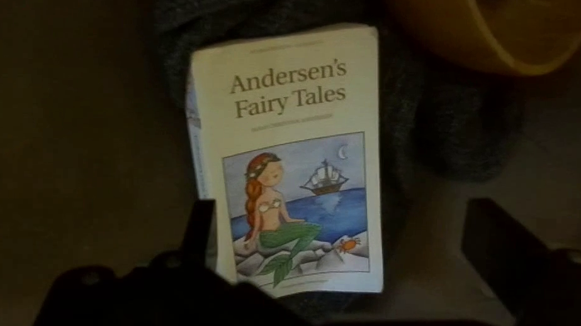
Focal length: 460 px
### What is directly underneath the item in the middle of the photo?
It is lying on a crumpled dark grey cloth.

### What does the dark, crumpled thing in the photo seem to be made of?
It seems to be made of soft woven or knitted fabric.

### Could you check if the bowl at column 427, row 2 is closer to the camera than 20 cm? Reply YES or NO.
NO.

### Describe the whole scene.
A copy of Andersen's Fairy Tales, with a mermaid and a sailing ship on its cover, lies on dark fabric in a dimly lit place. Part of a rounded yellowish-brown object shows at the top right. Dark gripper parts reach in from the bottom left and the right.

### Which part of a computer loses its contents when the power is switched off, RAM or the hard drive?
RAM

